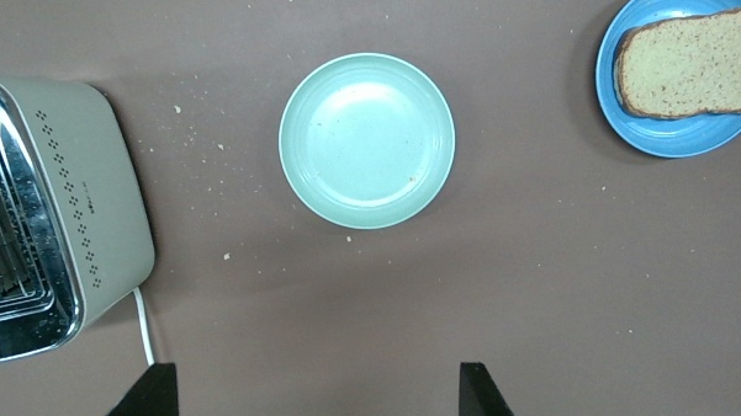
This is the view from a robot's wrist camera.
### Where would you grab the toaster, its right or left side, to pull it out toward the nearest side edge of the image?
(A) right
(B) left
(B)

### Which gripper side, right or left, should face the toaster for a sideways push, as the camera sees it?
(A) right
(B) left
(B)

